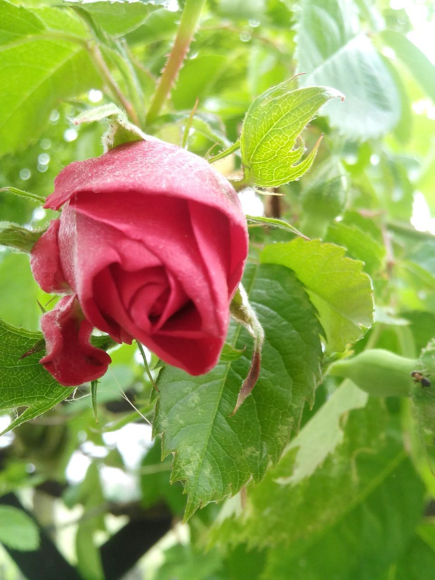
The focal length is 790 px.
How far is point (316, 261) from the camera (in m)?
0.169
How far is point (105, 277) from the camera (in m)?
0.117
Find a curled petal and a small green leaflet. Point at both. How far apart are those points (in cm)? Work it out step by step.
Curled petal: at (70, 345), depth: about 13.4 cm
Small green leaflet: at (217, 391), depth: about 16.1 cm
Difference across the image: about 2.7 cm
Depth difference = 16.1 - 13.4 = 2.7 cm
Total distance = sqrt(difference across the image^2 + depth difference^2) = sqrt(2.7^2 + 2.7^2) = 3.8 cm
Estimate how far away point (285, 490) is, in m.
0.214
